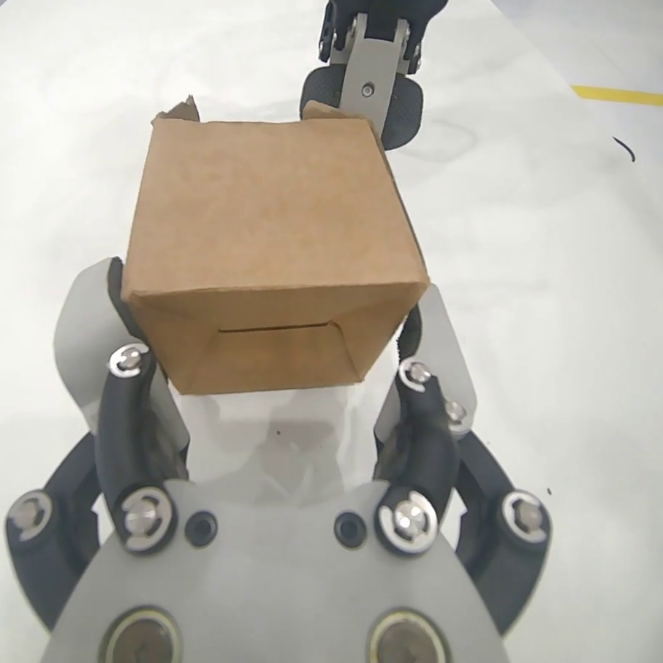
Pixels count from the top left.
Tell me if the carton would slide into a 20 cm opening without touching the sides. Yes.
